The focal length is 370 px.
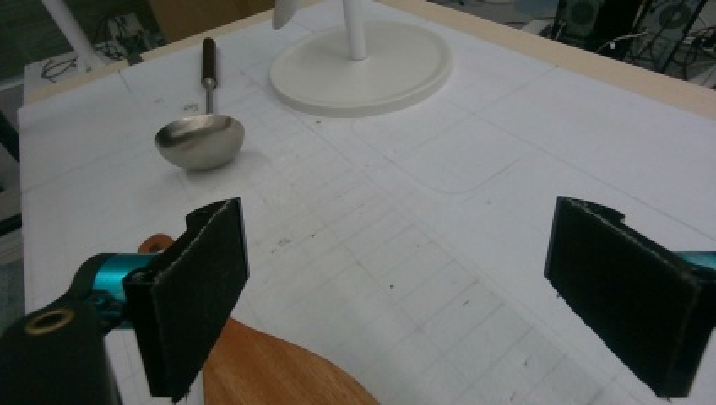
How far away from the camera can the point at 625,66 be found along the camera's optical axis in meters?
0.402

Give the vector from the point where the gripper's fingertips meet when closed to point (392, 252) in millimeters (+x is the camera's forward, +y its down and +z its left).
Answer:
(130, 25, -14)

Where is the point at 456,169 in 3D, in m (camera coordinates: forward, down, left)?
(0.291, -0.026, -0.079)

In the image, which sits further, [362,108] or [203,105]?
[203,105]

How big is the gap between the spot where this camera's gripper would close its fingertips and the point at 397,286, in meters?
0.121

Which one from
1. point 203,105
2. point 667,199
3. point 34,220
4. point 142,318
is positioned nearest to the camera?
point 142,318

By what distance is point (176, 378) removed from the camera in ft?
0.216

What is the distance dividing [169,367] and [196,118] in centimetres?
25.1

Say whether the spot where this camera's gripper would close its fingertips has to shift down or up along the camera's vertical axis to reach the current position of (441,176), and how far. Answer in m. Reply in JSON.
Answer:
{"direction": "up", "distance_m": 0.029}

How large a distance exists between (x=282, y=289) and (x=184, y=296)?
0.168 m

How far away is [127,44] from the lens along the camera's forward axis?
192.1cm

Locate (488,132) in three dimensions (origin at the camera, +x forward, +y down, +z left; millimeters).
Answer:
(319, -61, -115)

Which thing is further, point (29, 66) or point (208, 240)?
point (29, 66)

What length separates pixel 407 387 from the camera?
0.184 m

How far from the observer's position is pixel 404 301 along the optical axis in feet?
0.712

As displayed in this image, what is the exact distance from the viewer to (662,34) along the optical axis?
50.70 inches

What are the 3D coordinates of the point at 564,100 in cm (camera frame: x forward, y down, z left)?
(34.1, -9.5, -19.4)

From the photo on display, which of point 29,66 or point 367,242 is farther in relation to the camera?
point 29,66

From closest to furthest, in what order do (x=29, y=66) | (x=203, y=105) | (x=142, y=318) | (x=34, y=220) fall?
(x=142, y=318), (x=34, y=220), (x=203, y=105), (x=29, y=66)

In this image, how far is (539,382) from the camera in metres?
0.179

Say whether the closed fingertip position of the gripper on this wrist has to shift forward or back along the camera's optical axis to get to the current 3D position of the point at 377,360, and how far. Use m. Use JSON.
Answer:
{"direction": "forward", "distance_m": 0.082}

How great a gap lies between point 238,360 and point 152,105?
0.342 metres

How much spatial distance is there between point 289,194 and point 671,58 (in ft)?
5.467

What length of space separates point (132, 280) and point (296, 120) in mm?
318

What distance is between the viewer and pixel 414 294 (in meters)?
0.219

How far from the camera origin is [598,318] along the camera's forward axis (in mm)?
78
